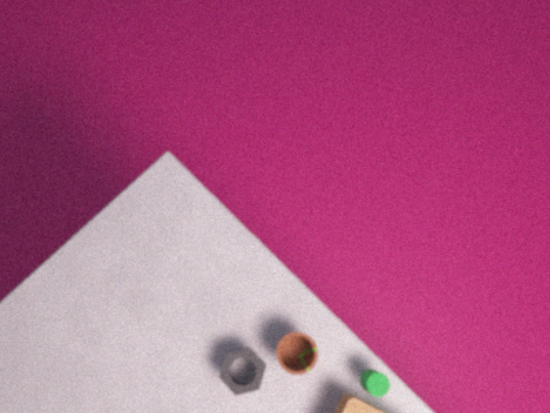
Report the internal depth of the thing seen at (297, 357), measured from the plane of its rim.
about 0.021 metres
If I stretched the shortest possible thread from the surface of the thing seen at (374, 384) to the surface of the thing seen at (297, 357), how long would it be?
about 0.048 metres
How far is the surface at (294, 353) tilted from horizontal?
about 0 deg
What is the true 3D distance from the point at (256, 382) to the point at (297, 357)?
about 0.046 metres
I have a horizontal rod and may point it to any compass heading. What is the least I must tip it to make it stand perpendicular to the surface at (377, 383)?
about 89 deg
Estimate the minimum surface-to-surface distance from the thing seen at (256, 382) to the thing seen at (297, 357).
about 0.011 metres
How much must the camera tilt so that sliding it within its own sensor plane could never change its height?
about 15 deg
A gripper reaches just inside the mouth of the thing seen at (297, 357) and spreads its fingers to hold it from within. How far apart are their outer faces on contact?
about 0.032 metres
